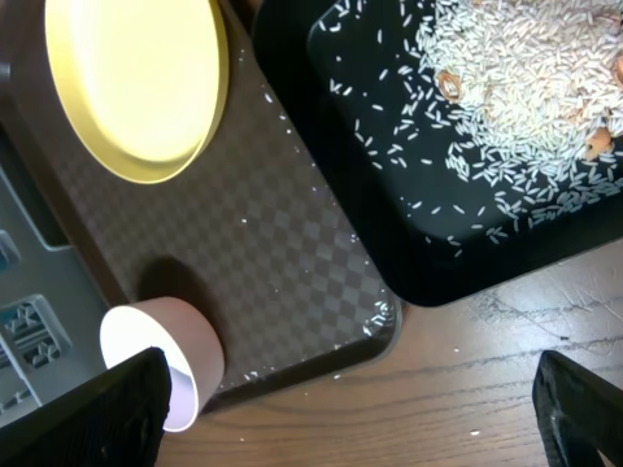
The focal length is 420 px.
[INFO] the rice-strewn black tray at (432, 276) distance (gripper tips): 162 millimetres.
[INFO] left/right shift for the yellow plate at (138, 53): 160 millimetres to the left.
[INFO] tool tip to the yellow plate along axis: 272 millimetres.
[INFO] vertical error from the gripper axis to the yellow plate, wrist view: 62 millimetres up.
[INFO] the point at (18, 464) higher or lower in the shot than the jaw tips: Lower.
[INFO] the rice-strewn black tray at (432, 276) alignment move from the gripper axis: 50 millimetres to the right, 56 millimetres down.
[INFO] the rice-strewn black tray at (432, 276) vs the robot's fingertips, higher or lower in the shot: Higher.
